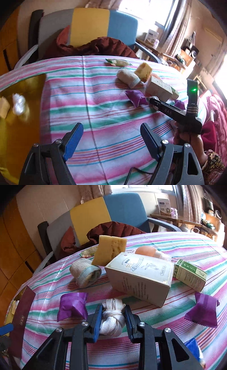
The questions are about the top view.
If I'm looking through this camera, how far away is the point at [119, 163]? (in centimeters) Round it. 14cm
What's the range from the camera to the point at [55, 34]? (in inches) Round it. 21in
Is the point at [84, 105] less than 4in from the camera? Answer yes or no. no
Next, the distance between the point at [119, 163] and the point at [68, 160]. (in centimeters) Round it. 10cm
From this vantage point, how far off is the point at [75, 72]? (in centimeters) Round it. 29cm
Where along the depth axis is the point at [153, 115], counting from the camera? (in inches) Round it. 9in
